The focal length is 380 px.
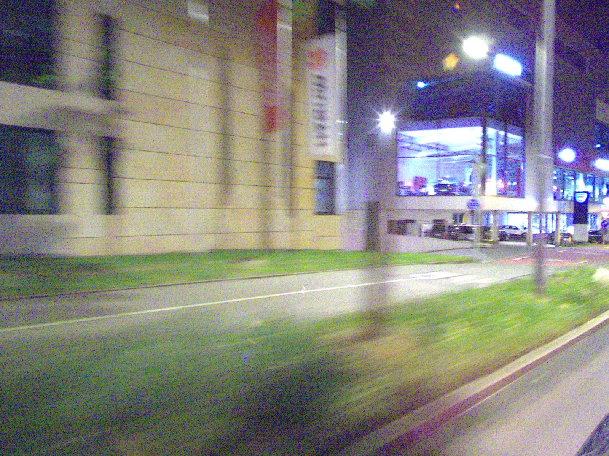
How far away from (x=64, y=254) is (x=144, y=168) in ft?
10.8

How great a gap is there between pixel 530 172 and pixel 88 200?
1226 inches

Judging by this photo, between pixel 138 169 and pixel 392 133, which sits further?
pixel 138 169

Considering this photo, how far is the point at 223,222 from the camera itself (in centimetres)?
1368

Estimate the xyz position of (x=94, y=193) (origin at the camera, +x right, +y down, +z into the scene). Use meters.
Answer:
(-6.08, -0.95, 11.22)

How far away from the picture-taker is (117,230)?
459 inches

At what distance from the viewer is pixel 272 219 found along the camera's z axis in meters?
14.9

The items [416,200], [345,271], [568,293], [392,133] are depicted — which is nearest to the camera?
[392,133]

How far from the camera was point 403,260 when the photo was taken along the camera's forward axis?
1231 cm

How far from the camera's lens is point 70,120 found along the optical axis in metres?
10.8

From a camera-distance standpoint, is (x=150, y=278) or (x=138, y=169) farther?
(x=138, y=169)

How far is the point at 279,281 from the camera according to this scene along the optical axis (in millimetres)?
8181

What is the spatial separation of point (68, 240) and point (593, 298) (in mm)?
12609

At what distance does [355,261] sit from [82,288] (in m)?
7.01

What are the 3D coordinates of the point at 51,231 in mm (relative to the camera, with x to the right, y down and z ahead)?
(-6923, 106, 10651)

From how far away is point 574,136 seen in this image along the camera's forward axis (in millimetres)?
34994

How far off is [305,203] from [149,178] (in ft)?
20.4

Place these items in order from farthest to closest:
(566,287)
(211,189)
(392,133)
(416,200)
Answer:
(416,200) → (211,189) → (566,287) → (392,133)

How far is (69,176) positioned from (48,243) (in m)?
1.86

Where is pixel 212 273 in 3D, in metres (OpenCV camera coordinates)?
(-2.00, 0.96, 8.40)

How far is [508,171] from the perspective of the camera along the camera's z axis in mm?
27964

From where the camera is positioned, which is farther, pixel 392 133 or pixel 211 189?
pixel 211 189

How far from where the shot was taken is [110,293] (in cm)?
666
